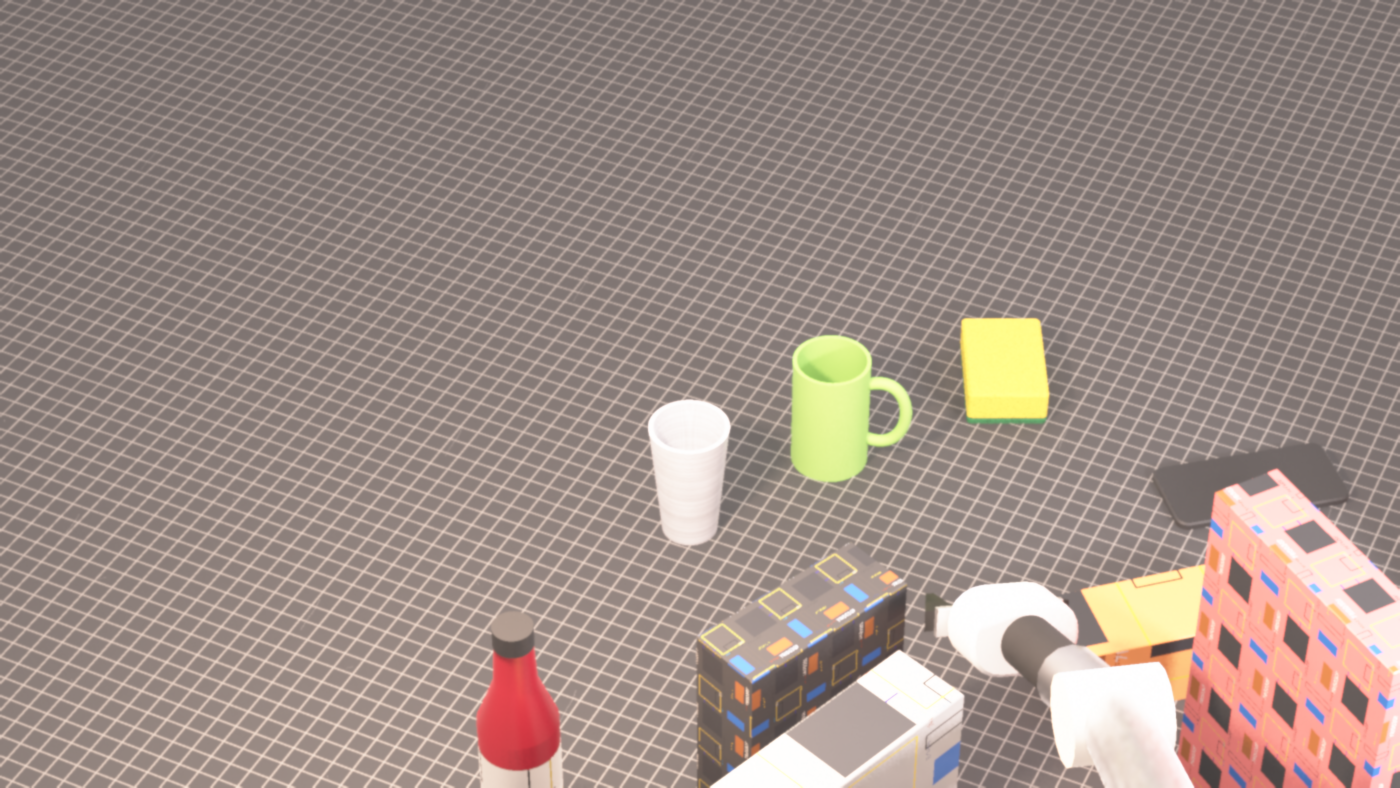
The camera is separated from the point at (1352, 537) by 2.50 m.
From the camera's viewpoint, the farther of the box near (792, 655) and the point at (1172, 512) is the point at (1172, 512).
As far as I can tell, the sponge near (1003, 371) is 2.62 m from the camera.
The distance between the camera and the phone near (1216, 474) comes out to 2.55 m.
